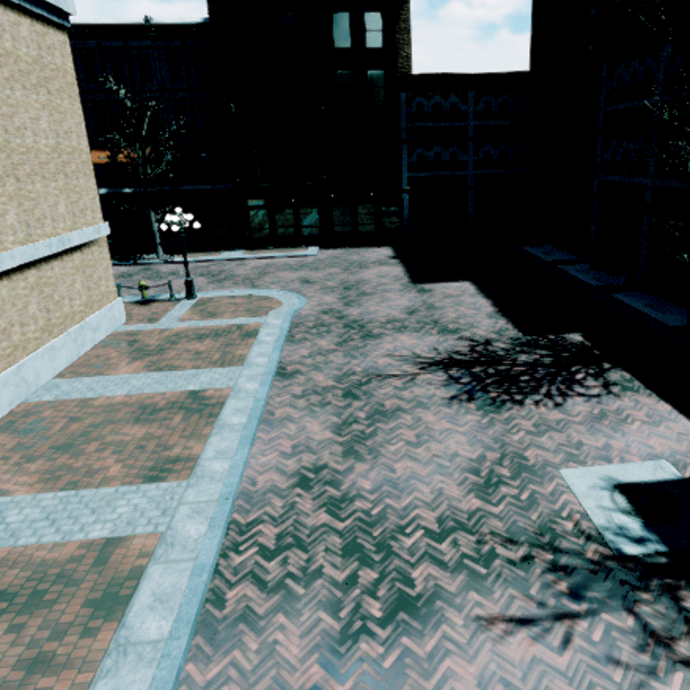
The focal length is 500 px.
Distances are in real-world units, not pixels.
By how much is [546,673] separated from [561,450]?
179 inches

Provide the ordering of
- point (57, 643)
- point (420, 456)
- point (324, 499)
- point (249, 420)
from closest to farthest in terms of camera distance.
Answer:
point (57, 643) < point (324, 499) < point (420, 456) < point (249, 420)

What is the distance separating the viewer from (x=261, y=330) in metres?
16.9

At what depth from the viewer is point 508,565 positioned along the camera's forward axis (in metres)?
7.22

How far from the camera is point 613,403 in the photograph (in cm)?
1100

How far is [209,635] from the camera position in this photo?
680 cm

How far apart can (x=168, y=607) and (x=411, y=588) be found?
10.2 ft

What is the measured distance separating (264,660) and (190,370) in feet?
29.6

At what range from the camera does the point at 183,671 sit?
6.41 metres

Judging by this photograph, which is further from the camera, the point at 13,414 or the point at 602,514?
the point at 13,414

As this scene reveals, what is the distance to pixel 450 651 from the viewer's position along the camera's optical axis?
6.19m

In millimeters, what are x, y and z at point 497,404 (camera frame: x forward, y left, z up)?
(11401, -3540, -1338)

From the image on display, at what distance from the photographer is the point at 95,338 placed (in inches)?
661

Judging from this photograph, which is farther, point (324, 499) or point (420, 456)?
point (420, 456)

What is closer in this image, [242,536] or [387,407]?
[242,536]

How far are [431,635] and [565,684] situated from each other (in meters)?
1.55

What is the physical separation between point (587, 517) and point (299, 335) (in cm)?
1066

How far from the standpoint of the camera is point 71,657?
21.8 feet

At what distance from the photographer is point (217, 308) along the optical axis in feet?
64.4

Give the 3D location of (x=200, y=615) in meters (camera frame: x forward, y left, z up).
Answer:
(7.10, 1.79, -3.42)

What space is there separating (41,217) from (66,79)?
4.75 m

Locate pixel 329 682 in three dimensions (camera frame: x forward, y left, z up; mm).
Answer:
(6053, 122, -3708)

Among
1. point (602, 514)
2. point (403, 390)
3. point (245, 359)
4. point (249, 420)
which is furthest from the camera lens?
point (245, 359)
